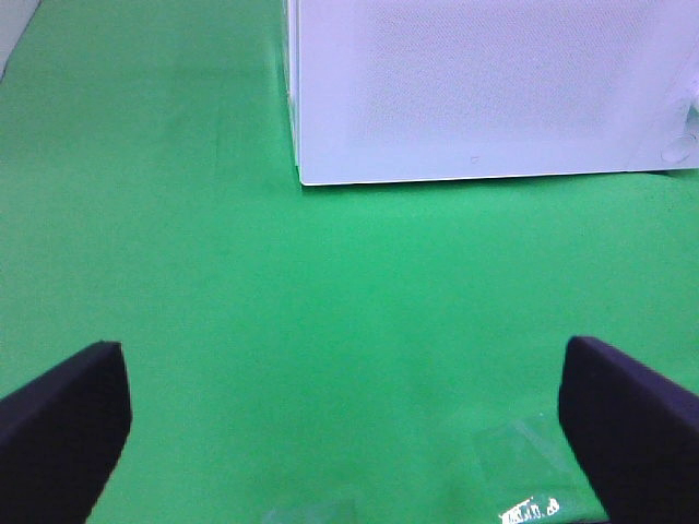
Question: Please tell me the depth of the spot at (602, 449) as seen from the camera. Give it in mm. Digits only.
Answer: 106

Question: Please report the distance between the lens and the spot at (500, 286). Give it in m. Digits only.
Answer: 0.476

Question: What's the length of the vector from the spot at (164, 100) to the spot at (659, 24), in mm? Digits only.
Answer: 519

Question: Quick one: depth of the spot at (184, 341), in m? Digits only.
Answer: 0.423

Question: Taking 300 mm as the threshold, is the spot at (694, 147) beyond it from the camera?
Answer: yes

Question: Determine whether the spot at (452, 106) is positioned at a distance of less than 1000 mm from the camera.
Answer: yes

